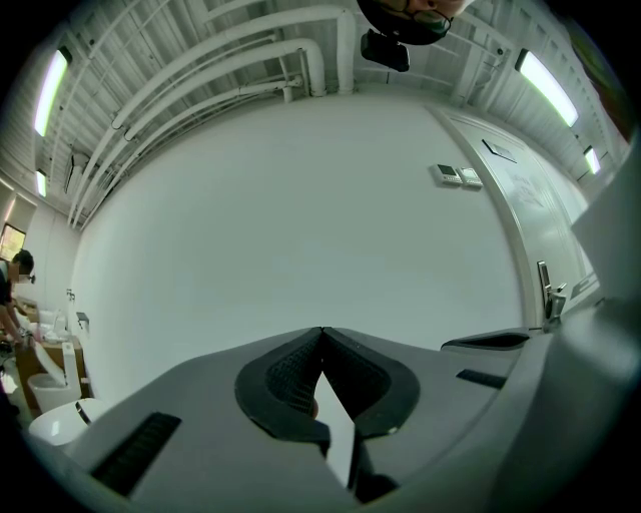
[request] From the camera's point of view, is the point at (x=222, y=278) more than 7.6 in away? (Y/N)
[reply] Y
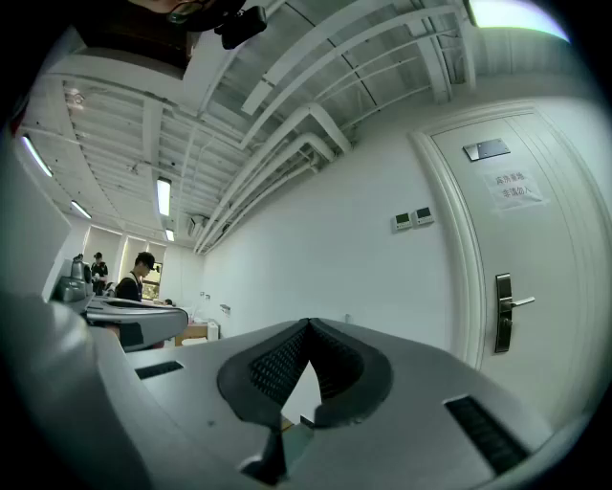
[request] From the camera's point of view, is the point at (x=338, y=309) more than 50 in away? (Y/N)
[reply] N
